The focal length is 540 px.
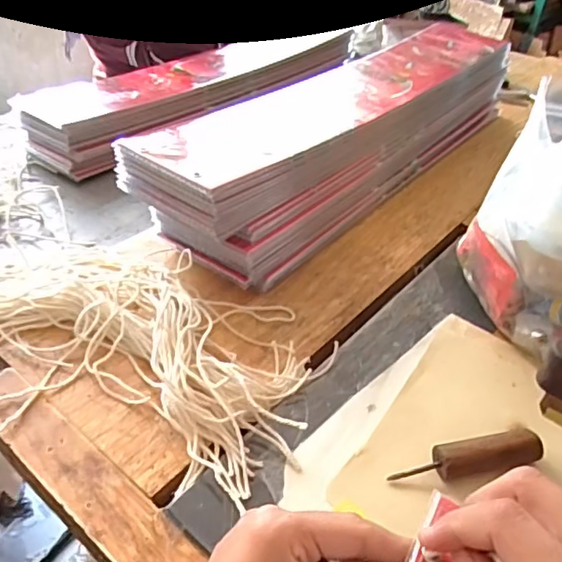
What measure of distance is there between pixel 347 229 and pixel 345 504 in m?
0.297

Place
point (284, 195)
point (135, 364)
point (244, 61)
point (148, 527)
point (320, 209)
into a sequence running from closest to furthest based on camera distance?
1. point (148, 527)
2. point (135, 364)
3. point (284, 195)
4. point (320, 209)
5. point (244, 61)

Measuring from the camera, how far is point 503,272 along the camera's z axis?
399 mm

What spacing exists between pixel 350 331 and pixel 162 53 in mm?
673

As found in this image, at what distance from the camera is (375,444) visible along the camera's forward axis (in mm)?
347

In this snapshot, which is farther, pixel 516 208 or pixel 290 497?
pixel 516 208

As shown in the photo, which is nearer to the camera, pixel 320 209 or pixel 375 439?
pixel 375 439

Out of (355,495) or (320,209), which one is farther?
(320,209)

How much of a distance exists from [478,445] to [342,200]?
27.3 cm

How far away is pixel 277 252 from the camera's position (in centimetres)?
45.5

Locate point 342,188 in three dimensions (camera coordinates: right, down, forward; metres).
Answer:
(0.059, -0.089, 0.521)

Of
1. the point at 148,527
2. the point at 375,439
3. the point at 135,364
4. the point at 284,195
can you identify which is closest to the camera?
the point at 148,527

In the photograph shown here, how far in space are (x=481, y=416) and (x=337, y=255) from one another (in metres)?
0.200

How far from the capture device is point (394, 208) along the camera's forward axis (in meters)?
0.591

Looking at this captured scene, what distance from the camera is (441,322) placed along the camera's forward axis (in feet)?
1.437

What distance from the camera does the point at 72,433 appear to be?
345 millimetres

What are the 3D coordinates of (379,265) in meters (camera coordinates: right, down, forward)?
(0.092, -0.015, 0.509)

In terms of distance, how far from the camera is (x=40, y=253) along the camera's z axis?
0.503m

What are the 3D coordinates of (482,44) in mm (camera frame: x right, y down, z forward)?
(273, -321, 737)

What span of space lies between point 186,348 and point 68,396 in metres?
0.085

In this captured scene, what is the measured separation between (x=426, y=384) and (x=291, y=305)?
0.128 meters

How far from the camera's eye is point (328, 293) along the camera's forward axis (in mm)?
473

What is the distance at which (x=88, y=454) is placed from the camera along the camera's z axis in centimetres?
33.4
